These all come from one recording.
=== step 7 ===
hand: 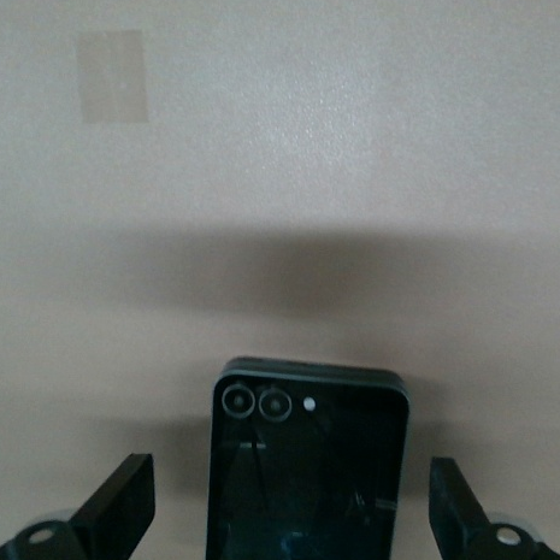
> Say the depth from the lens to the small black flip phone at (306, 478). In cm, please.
16.6
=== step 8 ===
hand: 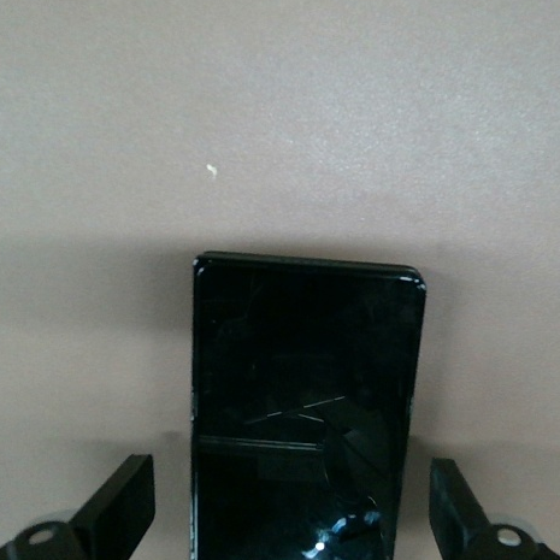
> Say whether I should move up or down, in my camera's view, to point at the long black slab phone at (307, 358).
up
